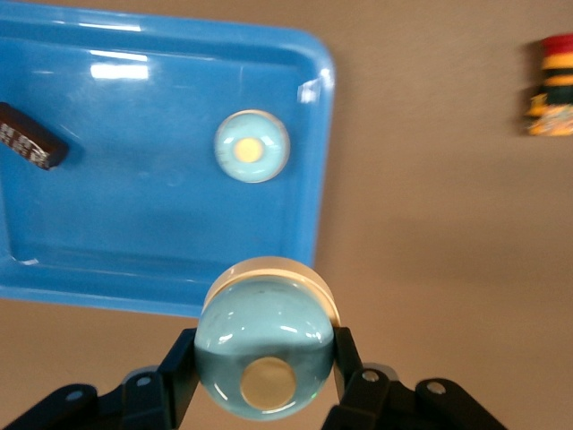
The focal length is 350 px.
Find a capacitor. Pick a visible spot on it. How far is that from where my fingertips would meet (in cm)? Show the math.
Where the fingertips would meet: pixel (265, 342), depth ≈ 16.4 cm
Capacitor: pixel (31, 136), depth ≈ 29.3 cm
Forward = object depth − fingertip depth = 29.3 − 16.4 = 12.9 cm
Right of the fingertips ≈ -20.9 cm
Down from the fingertips ≈ -12.8 cm
Straight-line distance = √(forward² + right² + down²) = √(12.9² + (-20.9)² + (-12.8)²) = 27.7 cm
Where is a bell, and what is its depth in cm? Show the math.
Position in the image: (252, 146)
Edges: (215, 146), (289, 146)
Span in pixels = 289 − 215 = 74 px
True span ≈ 6.2 cm
Distance from the camera = focal length × true span / span in pixels = 350 × 6.2 / 74 = 29.3 cm
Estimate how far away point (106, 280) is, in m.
0.350
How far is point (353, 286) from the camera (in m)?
0.358
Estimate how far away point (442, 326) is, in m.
0.369
